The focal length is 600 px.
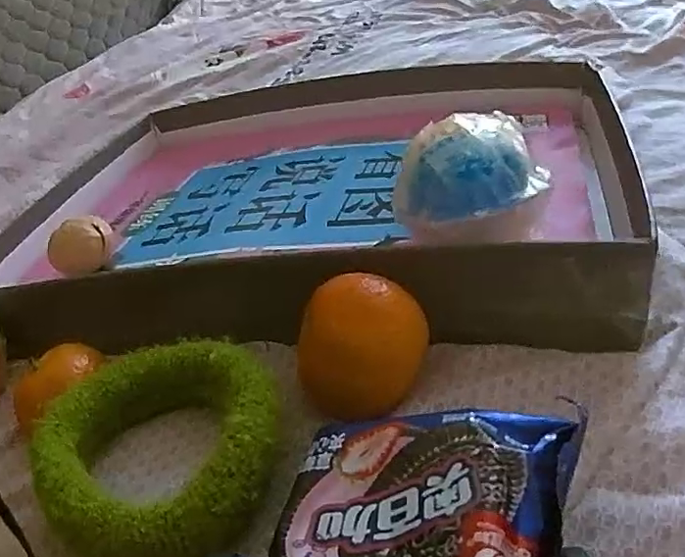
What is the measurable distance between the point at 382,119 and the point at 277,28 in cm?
40.8

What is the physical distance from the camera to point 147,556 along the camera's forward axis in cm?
12.2

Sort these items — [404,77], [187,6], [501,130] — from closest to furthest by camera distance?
[501,130] < [404,77] < [187,6]

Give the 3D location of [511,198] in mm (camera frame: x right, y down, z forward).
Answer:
(50, -25, 175)

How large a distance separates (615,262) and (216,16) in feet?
3.022

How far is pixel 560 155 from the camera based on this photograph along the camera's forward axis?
280 millimetres

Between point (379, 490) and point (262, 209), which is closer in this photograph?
point (379, 490)

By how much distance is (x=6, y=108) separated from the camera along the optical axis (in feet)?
2.909

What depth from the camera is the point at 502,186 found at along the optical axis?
17.5 centimetres

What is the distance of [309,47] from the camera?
0.577 metres

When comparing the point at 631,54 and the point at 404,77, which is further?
the point at 631,54

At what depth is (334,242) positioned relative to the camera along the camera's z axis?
0.810 feet

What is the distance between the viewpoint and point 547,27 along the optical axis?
542 millimetres

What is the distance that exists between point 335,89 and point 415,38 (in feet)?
0.696

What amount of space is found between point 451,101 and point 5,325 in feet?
0.913

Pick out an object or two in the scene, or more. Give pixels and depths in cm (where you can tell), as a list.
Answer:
- small tan ball (80, 242): 26.9 cm
- green fuzzy ring (157, 471)
- shallow grey box (632, 269): 15.6 cm
- blue-and-white wrapped ball (469, 176): 17.5 cm
- blue cookie packet (427, 534): 9.8 cm

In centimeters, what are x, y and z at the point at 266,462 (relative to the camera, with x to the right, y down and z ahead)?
(-1.8, 4.3, 13.6)

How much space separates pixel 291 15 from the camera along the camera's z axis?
0.785 m
